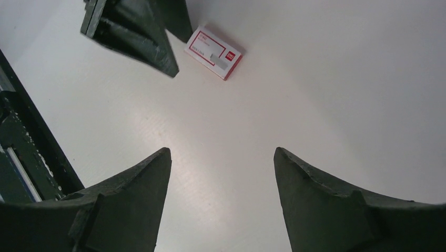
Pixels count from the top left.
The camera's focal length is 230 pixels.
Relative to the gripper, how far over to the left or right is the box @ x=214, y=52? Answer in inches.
I'd say 0.4 inches left.
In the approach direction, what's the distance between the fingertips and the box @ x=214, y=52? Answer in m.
Roughly 0.177 meters ahead of the tips.
